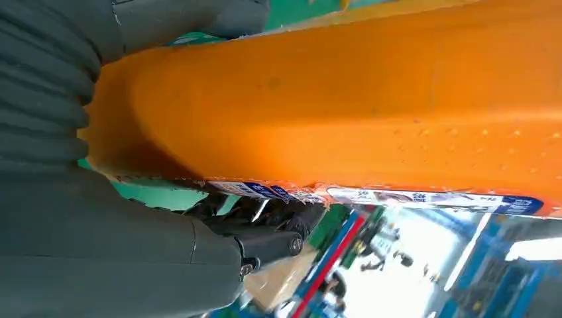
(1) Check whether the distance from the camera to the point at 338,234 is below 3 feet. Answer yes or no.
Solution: No.
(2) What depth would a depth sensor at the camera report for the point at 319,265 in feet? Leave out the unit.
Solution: 7.3
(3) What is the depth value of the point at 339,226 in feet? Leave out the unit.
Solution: 7.4
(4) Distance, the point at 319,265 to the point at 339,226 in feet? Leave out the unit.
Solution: 1.1
